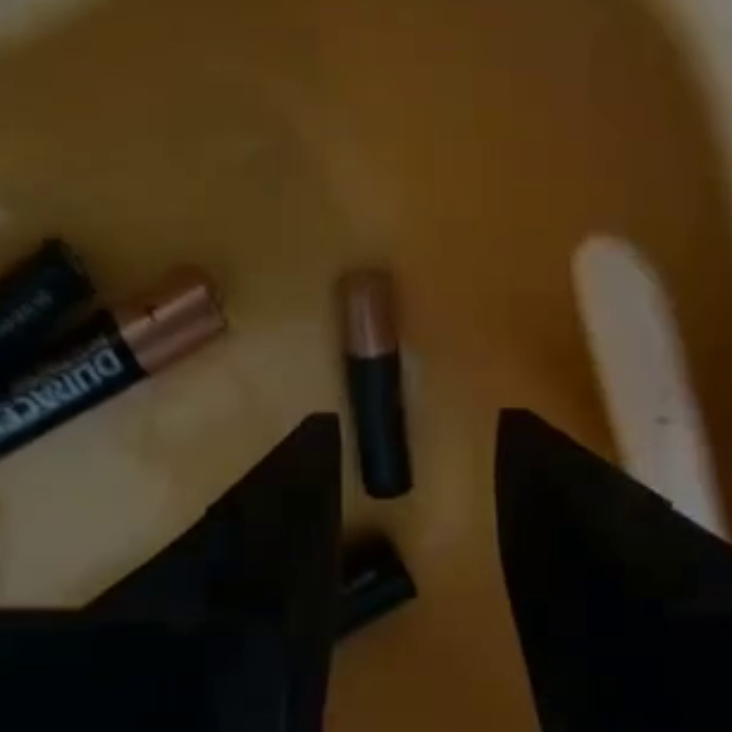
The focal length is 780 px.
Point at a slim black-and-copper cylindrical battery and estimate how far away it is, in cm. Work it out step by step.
Position in the image: (375, 382)
Opposite edges: (363, 270), (386, 498)
Size in pixels = √((386 - 363)² + (498 - 270)²) = 229 px
Actual size ≈ 4.4 cm
Depth = focal length × actual size / size in pixels = 780 × 4.4 / 229 = 15.0 cm
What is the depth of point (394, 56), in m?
0.133
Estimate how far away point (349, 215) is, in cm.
14.0
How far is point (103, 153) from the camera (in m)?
0.126
